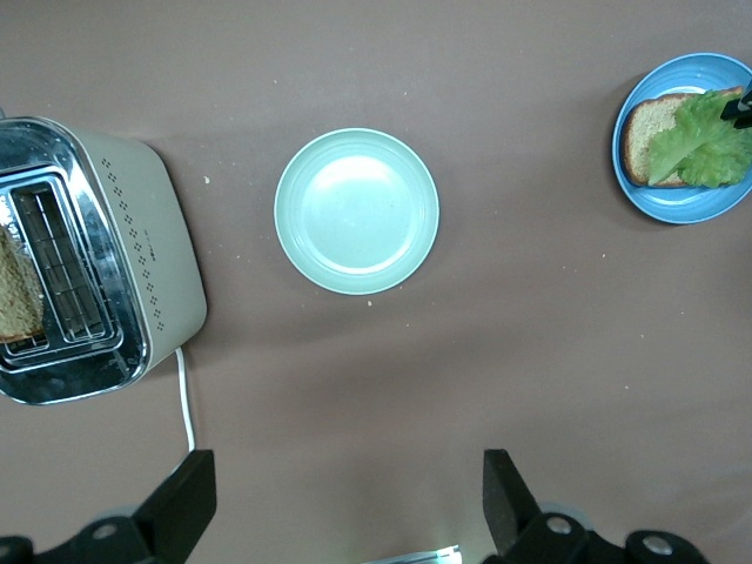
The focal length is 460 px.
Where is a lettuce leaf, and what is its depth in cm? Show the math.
Pixel: (703, 149)
Endpoints: (700, 94), (700, 185)
Span in pixels = 185 - 94 = 91 px
Actual span: about 10.5 cm
Depth = focal length * actual span / span in pixels = 460 * 10.5 / 91 = 53.1 cm
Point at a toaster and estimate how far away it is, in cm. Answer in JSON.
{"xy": [89, 208], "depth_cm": 38.6}
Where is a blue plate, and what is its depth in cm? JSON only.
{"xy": [698, 71], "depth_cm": 55.2}
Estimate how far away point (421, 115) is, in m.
0.55
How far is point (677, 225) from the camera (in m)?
0.59
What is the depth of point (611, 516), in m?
0.68
